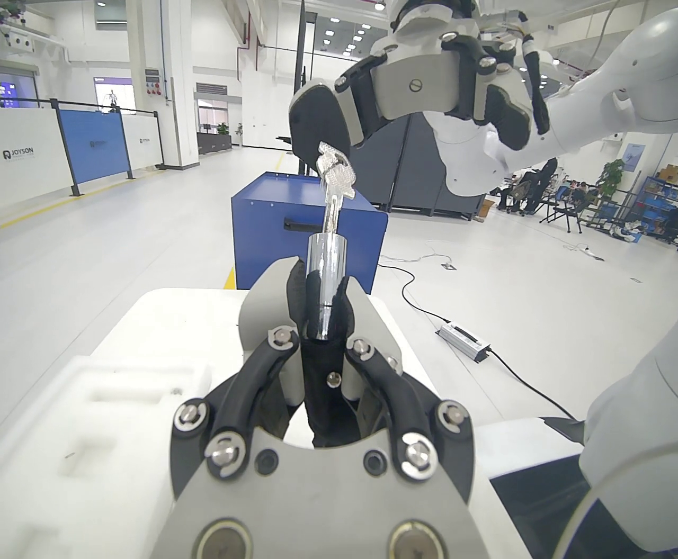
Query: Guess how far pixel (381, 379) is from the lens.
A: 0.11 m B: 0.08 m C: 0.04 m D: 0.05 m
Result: B
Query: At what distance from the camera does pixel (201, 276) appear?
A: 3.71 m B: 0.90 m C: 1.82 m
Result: C
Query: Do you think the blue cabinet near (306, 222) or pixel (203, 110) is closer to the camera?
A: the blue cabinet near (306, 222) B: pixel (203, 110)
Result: A
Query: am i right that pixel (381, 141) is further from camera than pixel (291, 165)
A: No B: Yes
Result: A
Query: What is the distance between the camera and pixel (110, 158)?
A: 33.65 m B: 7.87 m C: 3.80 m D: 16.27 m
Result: C
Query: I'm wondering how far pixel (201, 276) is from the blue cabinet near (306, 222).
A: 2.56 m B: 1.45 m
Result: B
